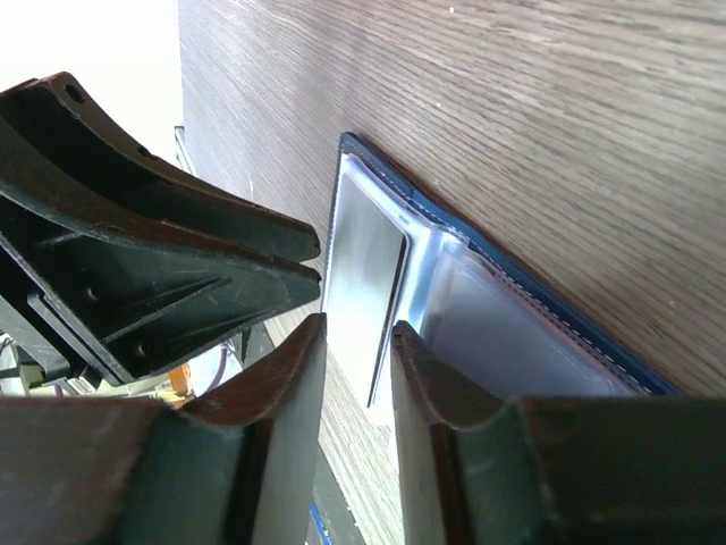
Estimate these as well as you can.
What's the distance to pixel (452, 355) from the camera position (centimeters)? -> Close to 13.5 centimeters.
What's the distance to pixel (177, 301) from the camera position (centimeters)? -> Close to 16.3 centimeters.
What's the distance to pixel (15, 252) from the camera position (centimeters)? -> Close to 13.1 centimeters.
What's the distance to pixel (462, 452) from the camera position (centimeters)? -> Close to 4.9 centimeters.
What's the distance to pixel (666, 94) from the camera position (centimeters)? -> Close to 8.0 centimeters.
What's the distance to pixel (159, 340) from the camera position (centimeters)? -> Close to 17.7 centimeters.
How much distance separates the camera from pixel (315, 28) (centimeters)? -> Maybe 20.3 centimeters.
